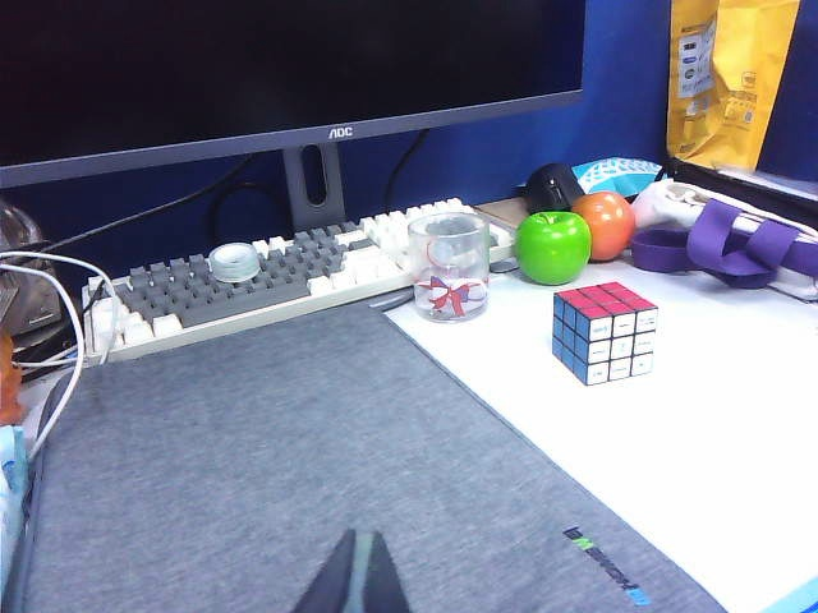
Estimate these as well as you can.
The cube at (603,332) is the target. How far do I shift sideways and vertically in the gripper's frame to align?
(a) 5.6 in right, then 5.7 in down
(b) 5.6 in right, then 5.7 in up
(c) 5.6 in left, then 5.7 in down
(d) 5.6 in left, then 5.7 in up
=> (a) 5.6 in right, then 5.7 in down
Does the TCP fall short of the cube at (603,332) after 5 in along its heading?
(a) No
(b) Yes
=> (b) Yes
